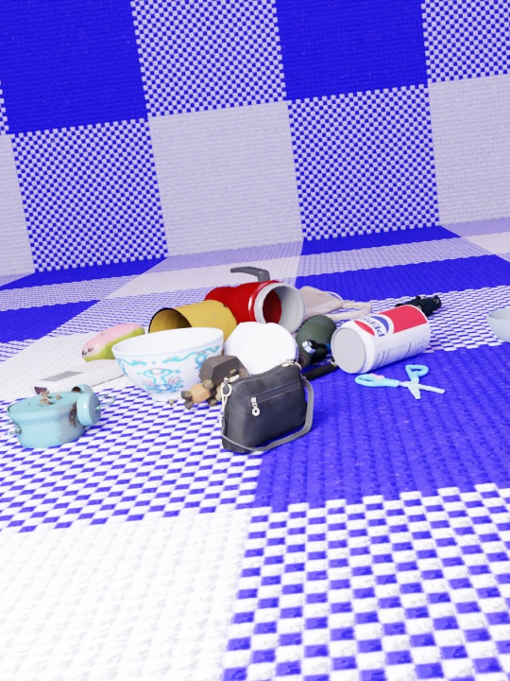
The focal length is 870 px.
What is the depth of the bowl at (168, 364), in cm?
113.4
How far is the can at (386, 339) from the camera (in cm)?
116.5
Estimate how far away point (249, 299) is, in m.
1.271
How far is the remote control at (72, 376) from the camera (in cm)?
125.6
